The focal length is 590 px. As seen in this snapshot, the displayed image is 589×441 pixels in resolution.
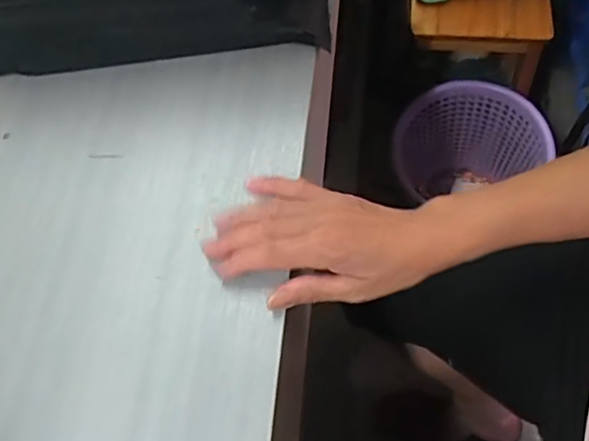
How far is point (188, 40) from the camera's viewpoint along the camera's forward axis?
1.672ft

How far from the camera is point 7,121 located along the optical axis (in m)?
0.53

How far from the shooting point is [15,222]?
496 millimetres

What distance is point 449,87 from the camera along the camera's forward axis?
1.00 metres

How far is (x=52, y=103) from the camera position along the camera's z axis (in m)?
0.53

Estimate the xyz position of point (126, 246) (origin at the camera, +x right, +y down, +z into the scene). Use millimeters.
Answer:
(-125, 18, 474)

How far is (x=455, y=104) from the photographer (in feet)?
3.42

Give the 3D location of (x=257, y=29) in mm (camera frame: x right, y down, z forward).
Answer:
(-29, -162, 495)

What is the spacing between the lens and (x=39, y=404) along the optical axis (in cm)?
43.9

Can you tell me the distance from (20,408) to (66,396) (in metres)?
0.03

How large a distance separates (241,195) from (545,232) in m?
0.23

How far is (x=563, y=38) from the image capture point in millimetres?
1160

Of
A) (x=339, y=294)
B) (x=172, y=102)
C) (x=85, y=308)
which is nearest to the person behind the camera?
(x=339, y=294)

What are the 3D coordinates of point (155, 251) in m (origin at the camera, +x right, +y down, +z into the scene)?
(-0.102, 0.022, 0.467)

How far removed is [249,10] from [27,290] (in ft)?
0.90

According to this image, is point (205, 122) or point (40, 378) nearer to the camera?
point (40, 378)

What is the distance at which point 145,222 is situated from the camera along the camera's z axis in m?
0.48

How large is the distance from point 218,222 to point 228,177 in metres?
0.04

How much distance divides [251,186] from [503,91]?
2.294 ft

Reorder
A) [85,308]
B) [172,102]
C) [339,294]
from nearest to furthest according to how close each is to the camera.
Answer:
[339,294], [85,308], [172,102]

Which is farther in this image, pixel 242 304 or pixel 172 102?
pixel 172 102

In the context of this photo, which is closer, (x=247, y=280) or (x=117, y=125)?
(x=247, y=280)

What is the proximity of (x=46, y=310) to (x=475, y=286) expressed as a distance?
34.3 centimetres
